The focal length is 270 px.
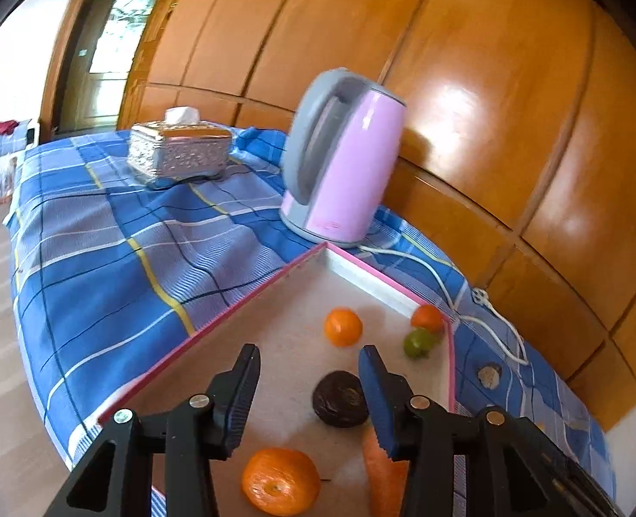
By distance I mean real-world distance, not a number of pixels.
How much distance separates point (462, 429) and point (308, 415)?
4.74 inches

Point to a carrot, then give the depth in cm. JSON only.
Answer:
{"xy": [386, 475], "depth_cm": 11.3}

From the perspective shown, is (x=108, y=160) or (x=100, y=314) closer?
(x=100, y=314)

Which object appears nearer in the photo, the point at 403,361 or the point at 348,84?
the point at 403,361

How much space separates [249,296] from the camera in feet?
0.633

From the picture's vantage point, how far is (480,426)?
60 mm

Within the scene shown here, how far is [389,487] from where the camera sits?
0.350ft

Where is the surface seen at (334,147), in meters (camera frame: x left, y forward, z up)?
(-0.021, 0.315, 0.142)

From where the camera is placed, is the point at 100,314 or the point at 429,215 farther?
the point at 429,215

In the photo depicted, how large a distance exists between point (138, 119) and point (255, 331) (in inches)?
53.12

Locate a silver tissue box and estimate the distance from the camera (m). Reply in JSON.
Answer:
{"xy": [179, 152], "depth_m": 0.359}

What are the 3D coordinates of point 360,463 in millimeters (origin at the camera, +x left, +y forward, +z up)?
(-30, 135, -135)

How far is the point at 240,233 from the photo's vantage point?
315 mm

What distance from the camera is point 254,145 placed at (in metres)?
0.646

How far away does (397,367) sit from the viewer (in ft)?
0.751

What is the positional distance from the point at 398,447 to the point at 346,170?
31.9cm

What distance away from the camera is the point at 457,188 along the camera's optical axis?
460 mm

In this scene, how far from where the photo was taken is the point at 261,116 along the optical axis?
0.638 metres

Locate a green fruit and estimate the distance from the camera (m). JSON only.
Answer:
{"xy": [418, 344], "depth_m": 0.238}

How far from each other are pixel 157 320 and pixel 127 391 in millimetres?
80

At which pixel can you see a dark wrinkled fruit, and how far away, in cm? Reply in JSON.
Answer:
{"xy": [339, 397], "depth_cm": 15.5}
